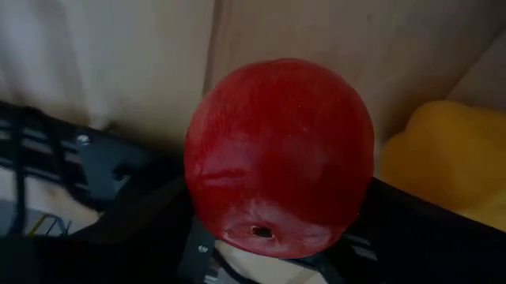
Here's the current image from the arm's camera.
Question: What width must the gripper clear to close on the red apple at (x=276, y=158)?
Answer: roughly 6.6cm

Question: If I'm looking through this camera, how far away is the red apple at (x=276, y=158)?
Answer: It's roughly 7.8cm from the lens.

